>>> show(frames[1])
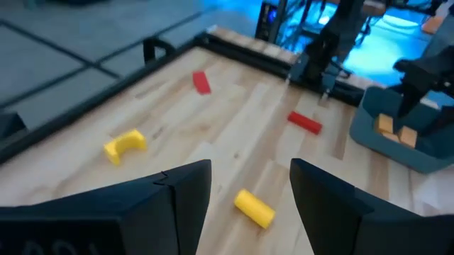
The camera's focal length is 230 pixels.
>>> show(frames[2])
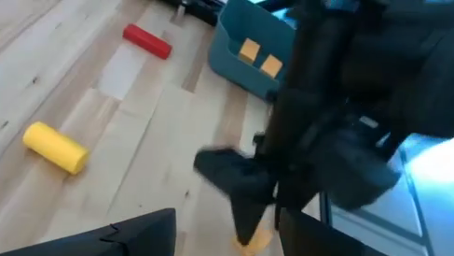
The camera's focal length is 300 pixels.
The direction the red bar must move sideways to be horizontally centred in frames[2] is right.
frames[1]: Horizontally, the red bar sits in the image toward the right.
